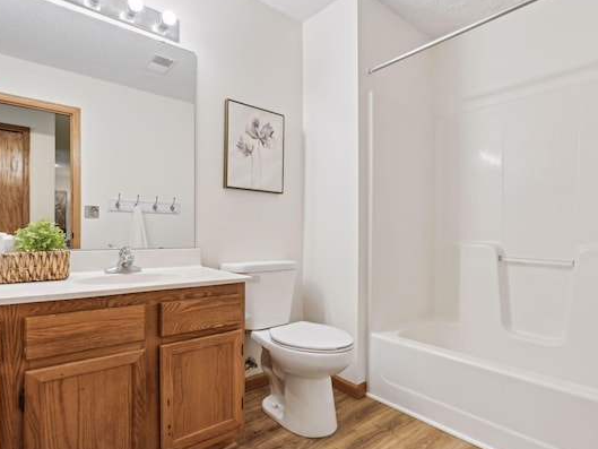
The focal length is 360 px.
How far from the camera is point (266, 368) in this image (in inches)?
78.8

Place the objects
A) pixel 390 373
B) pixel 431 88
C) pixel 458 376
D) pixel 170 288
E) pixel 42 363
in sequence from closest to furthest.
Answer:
pixel 42 363, pixel 170 288, pixel 458 376, pixel 390 373, pixel 431 88

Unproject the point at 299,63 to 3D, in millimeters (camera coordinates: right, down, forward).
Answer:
(2, -1114, 2504)

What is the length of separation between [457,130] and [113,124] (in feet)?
7.16

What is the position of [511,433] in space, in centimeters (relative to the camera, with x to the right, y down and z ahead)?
(94, 93, 155)

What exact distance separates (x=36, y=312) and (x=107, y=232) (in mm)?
652

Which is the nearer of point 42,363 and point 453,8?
point 42,363

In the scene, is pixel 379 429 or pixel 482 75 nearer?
pixel 379 429

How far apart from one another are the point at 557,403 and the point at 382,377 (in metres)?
0.89

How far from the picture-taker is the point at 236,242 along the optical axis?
2182mm

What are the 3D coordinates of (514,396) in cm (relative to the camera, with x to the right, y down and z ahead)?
(95, 76, 155)

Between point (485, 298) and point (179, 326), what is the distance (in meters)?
1.91

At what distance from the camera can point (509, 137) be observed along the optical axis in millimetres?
2264

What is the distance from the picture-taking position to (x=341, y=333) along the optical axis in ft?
6.19

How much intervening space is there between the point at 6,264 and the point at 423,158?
7.80 feet

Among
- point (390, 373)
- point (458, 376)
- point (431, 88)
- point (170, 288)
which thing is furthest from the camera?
point (431, 88)

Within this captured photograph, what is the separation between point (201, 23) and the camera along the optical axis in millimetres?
2068

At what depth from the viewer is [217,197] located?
6.95ft

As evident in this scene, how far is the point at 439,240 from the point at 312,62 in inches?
60.8

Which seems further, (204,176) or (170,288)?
(204,176)

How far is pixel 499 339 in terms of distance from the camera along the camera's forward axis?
2.21 meters

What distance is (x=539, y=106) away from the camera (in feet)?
6.99

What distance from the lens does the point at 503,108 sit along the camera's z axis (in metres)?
2.30
